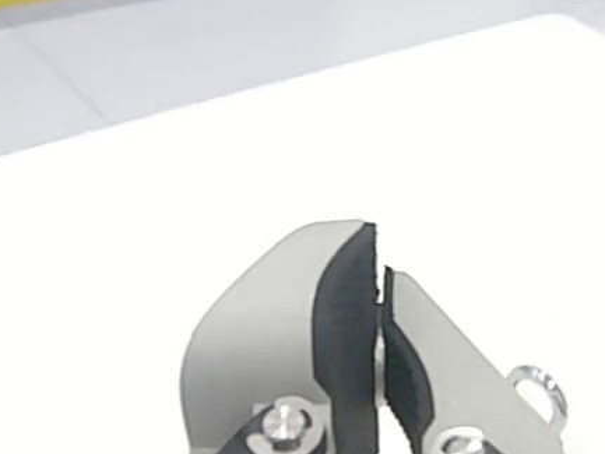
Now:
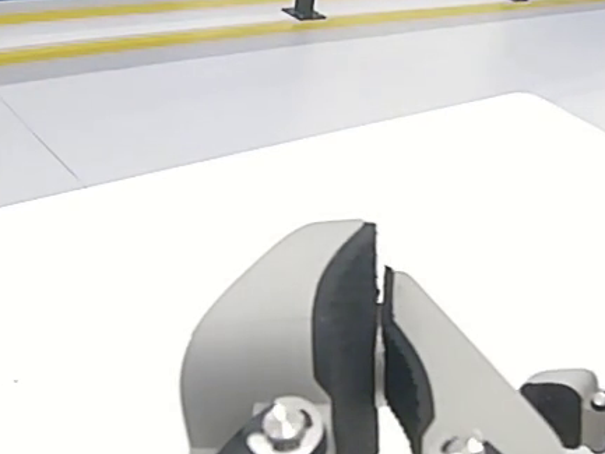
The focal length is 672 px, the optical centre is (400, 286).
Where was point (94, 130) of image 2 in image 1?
[119, 67]
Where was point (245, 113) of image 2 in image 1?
[271, 45]
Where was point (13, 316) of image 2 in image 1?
[22, 267]
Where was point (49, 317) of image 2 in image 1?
[58, 267]
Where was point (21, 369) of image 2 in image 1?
[30, 321]
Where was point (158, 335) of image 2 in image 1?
[167, 284]
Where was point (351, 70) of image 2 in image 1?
out of view
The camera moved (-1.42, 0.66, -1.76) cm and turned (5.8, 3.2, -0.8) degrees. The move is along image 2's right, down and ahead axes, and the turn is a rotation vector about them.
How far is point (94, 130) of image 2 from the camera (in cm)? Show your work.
In image 1: (119, 67)
Lens distortion: small
Corrected for the turn = (119, 67) rotated by (-5.8, -3.2, 0.8) degrees = (85, 132)
Shift in x = 85 - 94 = -9 px, too small to triangulate
Depth by eye ≈ 169.4 cm
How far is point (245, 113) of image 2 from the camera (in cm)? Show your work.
In image 1: (271, 45)
Lens distortion: small
Corrected for the turn = (271, 45) rotated by (-5.8, -3.2, 0.8) degrees = (239, 115)
Shift in x = 239 - 245 = -6 px, too small to triangulate
Depth by eye ≈ 192.3 cm
